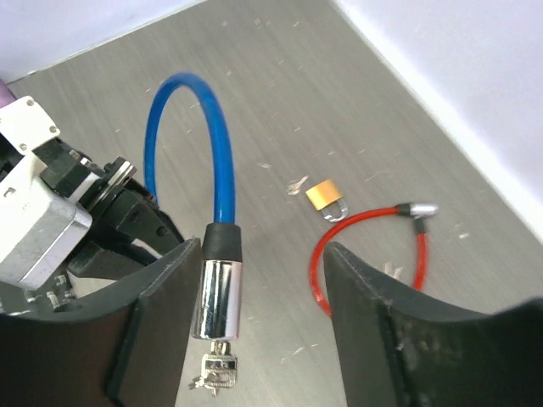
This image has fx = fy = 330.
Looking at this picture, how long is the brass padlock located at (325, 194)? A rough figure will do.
7 centimetres.
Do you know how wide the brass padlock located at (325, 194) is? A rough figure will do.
5 centimetres.
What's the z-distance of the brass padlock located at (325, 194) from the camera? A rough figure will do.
56 centimetres.
